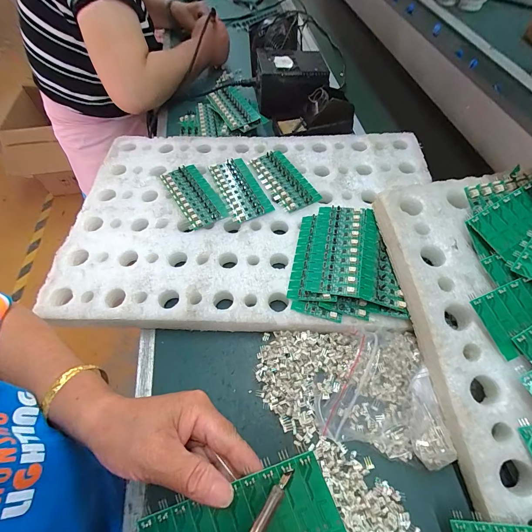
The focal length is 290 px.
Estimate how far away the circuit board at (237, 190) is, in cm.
47.3
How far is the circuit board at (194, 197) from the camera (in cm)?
46.6
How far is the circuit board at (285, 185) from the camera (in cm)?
48.1
